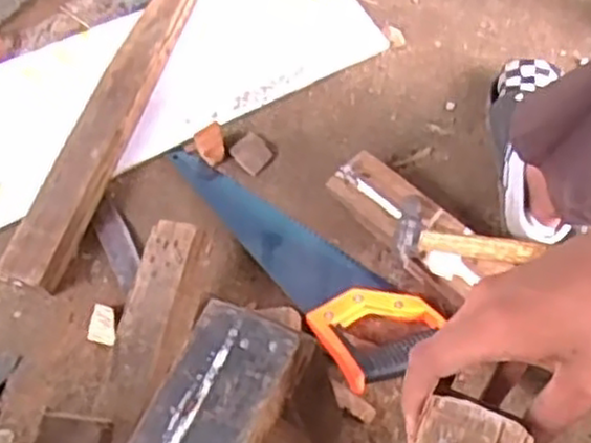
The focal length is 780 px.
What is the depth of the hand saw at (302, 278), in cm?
88.1
